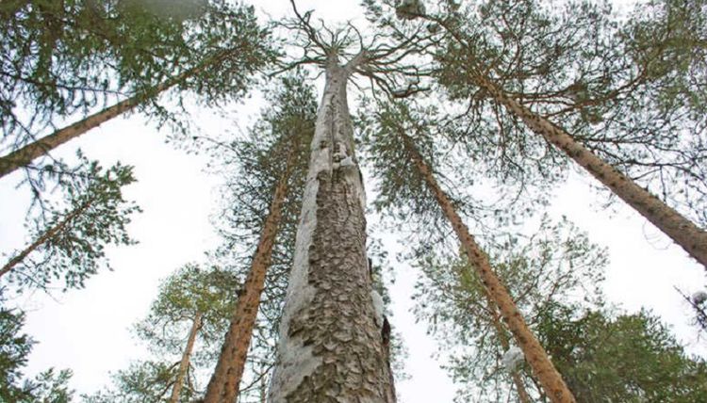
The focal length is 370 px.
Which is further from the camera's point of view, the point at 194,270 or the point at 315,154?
the point at 194,270

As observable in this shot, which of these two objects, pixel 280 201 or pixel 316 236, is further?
pixel 280 201

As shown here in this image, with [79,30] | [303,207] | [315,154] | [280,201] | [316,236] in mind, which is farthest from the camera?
[280,201]

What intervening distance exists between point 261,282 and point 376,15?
6.30 metres

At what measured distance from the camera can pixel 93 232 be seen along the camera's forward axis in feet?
27.4

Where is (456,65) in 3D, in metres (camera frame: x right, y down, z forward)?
(1.90, -2.51, 6.73)

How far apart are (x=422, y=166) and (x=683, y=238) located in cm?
472

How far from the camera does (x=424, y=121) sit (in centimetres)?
856

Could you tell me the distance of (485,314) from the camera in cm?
903

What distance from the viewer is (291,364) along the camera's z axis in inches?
50.4

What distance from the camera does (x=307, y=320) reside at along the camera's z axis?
1456mm

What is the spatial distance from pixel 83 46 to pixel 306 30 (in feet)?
19.7

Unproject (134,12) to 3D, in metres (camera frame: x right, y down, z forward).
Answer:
(-2.50, -2.15, 4.17)

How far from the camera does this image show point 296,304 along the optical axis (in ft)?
5.25

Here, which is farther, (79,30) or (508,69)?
(508,69)

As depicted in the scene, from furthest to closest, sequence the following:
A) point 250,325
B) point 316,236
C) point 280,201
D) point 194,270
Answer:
point 194,270 → point 280,201 → point 250,325 → point 316,236

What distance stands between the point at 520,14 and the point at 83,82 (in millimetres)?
6917

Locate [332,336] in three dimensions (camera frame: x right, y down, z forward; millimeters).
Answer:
(-78, 499, 1351)

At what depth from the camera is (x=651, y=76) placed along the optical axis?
6.07 m

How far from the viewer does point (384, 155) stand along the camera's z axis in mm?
8555

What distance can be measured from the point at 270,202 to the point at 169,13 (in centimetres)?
399

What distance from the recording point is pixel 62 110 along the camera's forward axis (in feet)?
13.5

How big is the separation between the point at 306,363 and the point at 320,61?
9.97 meters
